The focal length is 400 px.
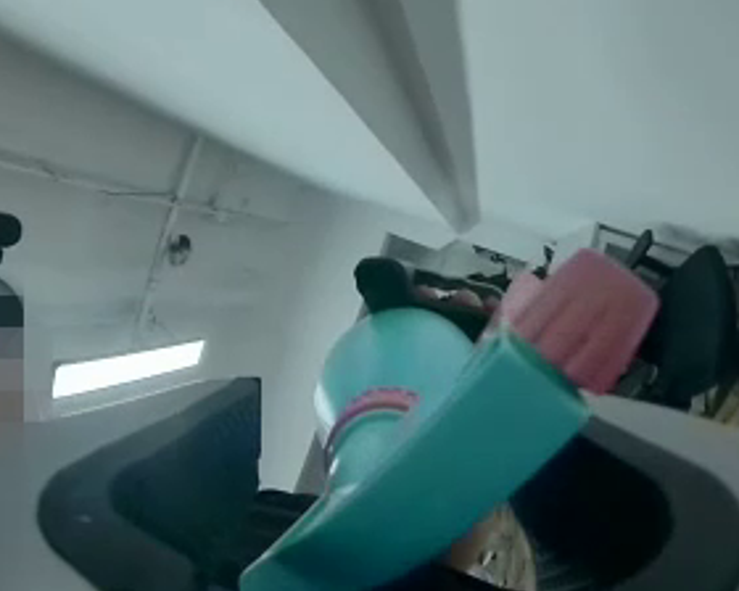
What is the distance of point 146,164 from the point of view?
1.988 meters

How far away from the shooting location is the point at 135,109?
1749 millimetres

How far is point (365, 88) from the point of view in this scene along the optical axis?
64.0cm

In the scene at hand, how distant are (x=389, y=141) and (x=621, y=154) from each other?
0.551 meters

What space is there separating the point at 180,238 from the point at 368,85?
6.315 ft

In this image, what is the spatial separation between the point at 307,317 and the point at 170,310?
1257 millimetres

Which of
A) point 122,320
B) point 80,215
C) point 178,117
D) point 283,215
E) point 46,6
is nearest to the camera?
point 46,6

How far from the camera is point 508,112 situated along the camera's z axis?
80.4 centimetres

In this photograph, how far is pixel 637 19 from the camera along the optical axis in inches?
13.99

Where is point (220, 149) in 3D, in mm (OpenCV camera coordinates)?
(-997, -930, 2422)

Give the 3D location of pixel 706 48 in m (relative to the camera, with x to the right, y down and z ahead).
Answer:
(0.432, -0.286, 0.346)

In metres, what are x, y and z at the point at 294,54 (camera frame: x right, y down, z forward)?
(-0.103, -0.311, 0.455)

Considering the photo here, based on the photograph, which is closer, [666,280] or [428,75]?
[428,75]

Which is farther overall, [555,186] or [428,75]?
[555,186]

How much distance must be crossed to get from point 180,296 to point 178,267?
0.248m

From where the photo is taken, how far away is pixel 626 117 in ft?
2.024

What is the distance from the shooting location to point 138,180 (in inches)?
78.26

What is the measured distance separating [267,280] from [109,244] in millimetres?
1675

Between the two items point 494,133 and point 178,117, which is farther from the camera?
point 178,117

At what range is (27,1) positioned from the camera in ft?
1.696

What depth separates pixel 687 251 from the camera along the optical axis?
148.3cm

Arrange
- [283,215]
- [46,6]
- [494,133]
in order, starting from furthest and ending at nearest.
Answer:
[283,215]
[494,133]
[46,6]

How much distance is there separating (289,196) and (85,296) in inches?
73.18
